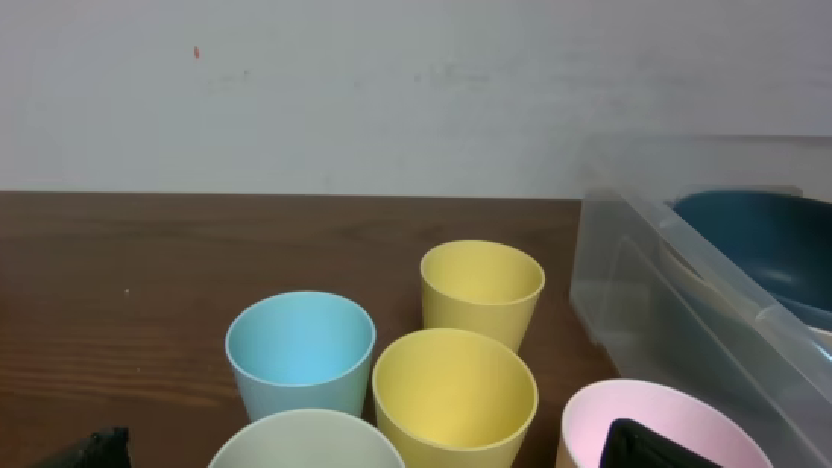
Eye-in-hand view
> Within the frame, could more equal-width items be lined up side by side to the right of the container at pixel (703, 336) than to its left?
no
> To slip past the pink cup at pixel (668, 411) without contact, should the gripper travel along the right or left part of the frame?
left
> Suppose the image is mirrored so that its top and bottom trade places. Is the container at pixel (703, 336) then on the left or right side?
right
